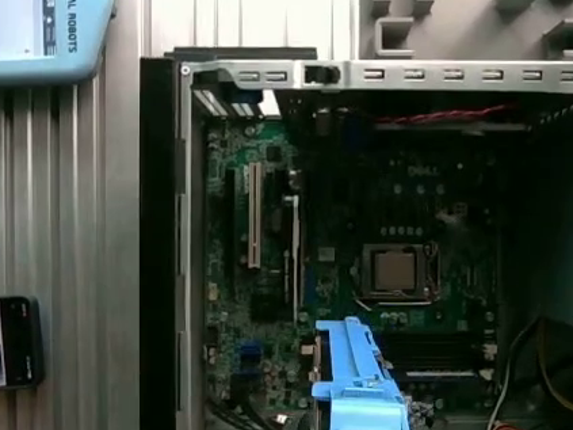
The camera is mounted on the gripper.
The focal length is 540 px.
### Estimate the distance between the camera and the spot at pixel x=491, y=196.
44.1 cm

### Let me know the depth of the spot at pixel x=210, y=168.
45.4 cm

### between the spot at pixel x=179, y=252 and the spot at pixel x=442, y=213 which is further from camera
the spot at pixel x=442, y=213

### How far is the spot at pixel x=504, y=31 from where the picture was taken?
45.2 cm

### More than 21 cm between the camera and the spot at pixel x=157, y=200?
yes

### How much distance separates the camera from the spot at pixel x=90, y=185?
47.7 cm

